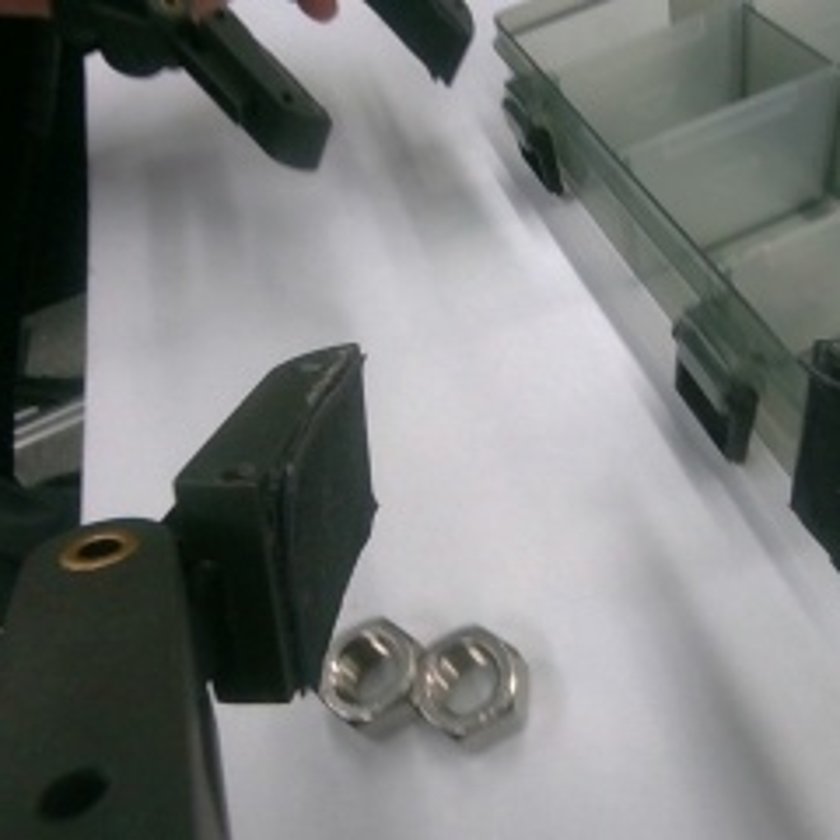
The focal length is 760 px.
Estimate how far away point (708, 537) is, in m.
0.169
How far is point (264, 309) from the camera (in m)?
0.254
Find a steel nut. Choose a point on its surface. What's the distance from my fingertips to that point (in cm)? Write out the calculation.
Where the fingertips would meet: pixel (591, 464), depth ≈ 11.2 cm
Steel nut: pixel (474, 687), depth ≈ 15.5 cm
Forward = object depth − fingertip depth = 15.5 − 11.2 = 4.3 cm
Right of the fingertips ≈ -2.0 cm
Down from the fingertips ≈ 4.8 cm
Straight-line distance = √(forward² + right² + down²) = √(4.3² + (-2.0)² + 4.8²) = 6.7 cm
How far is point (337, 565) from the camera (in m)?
0.085
